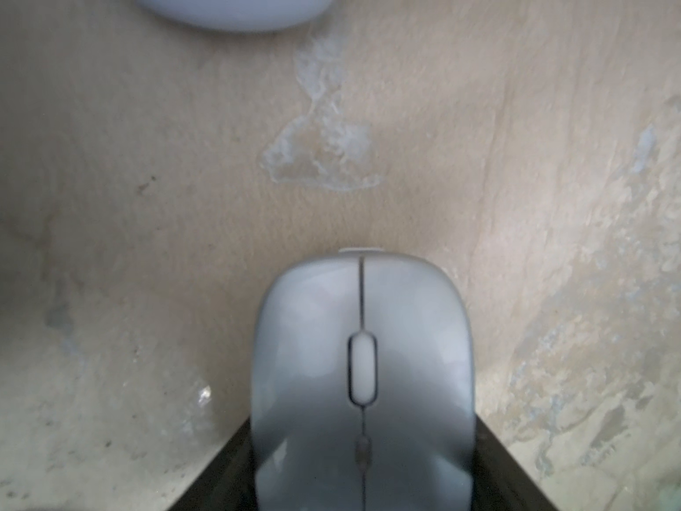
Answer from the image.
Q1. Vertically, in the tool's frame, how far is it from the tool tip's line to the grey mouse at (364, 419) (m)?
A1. Offset is 0.027 meters up.

